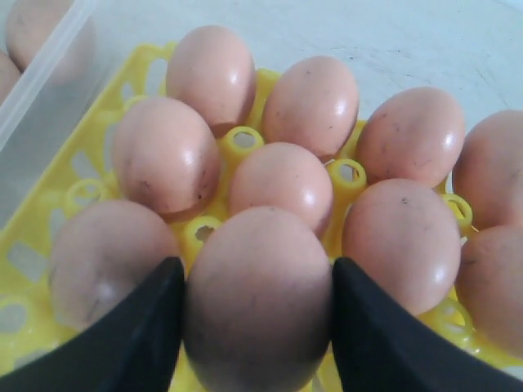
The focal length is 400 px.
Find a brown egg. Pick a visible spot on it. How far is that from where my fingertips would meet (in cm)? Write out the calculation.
Where the fingertips would meet: pixel (258, 285), depth ~ 12.0 cm
Brown egg: pixel (311, 106), depth ~ 16.3 cm
Ahead = object depth - fingertip depth = 16.3 - 12.0 = 4.3 cm
Right of the fingertips ~ 2.1 cm
Down from the fingertips ~ -6.1 cm
Straight-line distance = sqrt(ahead**2 + right**2 + down**2) = sqrt(4.3**2 + 2.1**2 + (-6.1)**2) = 7.8 cm
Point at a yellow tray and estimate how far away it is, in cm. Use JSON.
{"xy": [78, 179], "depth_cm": 16.4}
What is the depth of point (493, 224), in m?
0.16
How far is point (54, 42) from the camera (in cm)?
17.5
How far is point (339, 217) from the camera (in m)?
0.16
